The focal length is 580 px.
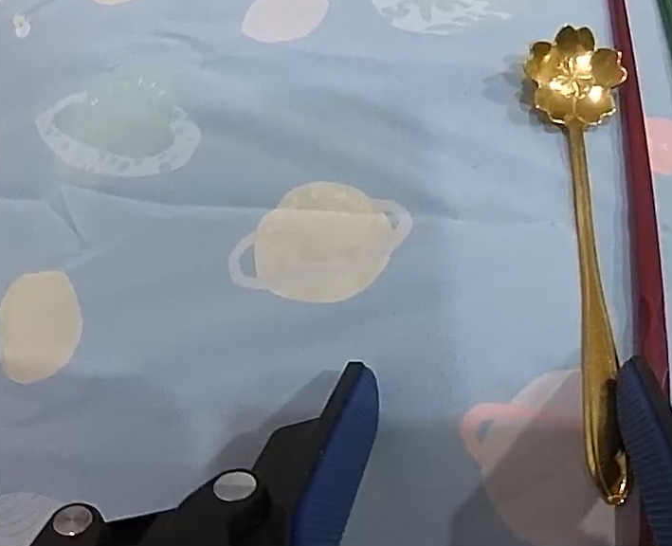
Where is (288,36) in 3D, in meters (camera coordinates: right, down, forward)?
(-0.018, -0.075, 0.179)

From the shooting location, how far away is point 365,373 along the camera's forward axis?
11.9 cm

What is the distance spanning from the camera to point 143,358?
14.5 centimetres

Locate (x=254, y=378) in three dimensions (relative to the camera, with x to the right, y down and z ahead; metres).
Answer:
(-0.020, 0.025, 0.137)

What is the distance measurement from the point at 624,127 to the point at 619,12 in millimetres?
47

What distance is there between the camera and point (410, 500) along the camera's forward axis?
0.119 m

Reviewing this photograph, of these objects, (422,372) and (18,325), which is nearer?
(422,372)

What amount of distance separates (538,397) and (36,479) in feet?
0.437

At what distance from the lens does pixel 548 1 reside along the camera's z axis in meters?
0.165

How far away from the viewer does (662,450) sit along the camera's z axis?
0.262 feet

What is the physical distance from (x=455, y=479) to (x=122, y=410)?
8.4 centimetres

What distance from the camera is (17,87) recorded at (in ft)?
0.663

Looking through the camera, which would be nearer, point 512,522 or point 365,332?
point 512,522

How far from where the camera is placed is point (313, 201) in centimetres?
15.2

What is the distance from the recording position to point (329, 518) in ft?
0.296

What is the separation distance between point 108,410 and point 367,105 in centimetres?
10.9

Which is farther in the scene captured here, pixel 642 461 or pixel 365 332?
pixel 365 332
